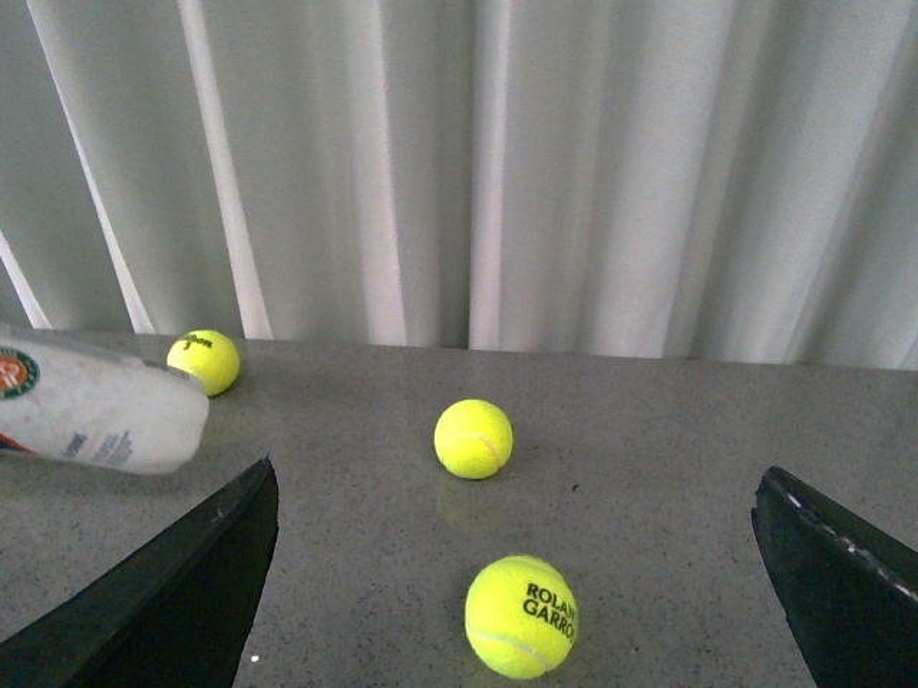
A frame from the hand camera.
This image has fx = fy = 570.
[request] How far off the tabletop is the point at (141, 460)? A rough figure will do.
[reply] It's 61 mm up.
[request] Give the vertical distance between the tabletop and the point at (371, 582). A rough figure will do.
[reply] It's 0 mm up.
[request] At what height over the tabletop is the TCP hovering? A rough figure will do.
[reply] The tips are 275 mm up.
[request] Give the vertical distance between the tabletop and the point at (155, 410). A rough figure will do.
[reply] Its height is 96 mm.
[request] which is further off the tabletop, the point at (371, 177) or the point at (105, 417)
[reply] It's the point at (371, 177).
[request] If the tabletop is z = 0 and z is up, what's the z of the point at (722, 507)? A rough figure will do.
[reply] It's 0 mm up.
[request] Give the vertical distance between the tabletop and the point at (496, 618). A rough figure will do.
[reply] It's 55 mm up.
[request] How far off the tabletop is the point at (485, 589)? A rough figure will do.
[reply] Its height is 58 mm.
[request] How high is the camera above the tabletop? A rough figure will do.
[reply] The camera is at 344 mm.
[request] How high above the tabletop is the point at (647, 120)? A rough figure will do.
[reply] It's 272 mm up.
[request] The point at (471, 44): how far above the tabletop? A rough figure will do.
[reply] It's 335 mm up.
